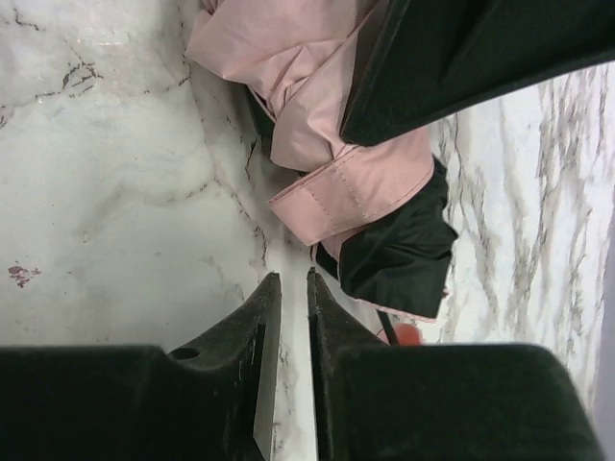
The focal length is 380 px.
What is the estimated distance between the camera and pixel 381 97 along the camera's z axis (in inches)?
4.78

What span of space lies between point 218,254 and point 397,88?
0.10 meters

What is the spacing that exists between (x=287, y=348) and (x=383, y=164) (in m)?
0.10

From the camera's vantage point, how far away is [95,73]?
0.13 metres

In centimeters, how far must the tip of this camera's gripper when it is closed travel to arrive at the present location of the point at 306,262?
4.2

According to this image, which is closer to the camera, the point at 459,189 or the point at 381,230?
the point at 381,230

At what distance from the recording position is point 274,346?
0.11 meters

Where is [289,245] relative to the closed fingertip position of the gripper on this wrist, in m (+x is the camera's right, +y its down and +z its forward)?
(-0.004, -0.013, 0.035)

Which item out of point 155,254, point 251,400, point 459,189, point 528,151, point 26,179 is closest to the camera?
point 251,400

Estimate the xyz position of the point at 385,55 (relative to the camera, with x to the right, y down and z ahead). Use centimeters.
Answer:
(2.3, -5.3, 11.2)

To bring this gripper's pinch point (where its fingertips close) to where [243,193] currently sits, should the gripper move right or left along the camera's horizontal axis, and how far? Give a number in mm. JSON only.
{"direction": "left", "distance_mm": 23}

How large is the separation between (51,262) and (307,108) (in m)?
0.10

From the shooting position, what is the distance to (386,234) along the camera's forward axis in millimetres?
151

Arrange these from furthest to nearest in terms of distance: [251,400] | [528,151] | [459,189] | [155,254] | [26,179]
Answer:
[528,151] > [459,189] > [155,254] > [26,179] > [251,400]

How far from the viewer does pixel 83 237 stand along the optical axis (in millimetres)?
132

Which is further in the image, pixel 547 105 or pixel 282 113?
pixel 547 105

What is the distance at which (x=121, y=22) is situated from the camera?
5.26 inches

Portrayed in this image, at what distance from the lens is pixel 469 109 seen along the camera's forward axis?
0.27 metres

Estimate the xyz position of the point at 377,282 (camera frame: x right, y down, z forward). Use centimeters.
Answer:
(2.8, 2.1, 16.0)

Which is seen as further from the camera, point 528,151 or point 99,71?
point 528,151

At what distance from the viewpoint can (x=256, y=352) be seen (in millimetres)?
81

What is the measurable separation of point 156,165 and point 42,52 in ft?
0.16

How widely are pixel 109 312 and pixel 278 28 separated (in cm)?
11.7

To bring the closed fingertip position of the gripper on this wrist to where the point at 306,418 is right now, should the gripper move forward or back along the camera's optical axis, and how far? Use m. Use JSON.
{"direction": "forward", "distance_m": 0.049}

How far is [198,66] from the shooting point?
15.1cm

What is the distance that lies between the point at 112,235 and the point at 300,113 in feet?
0.27

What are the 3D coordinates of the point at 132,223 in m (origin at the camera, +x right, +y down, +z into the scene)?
(-0.067, -0.003, 0.141)
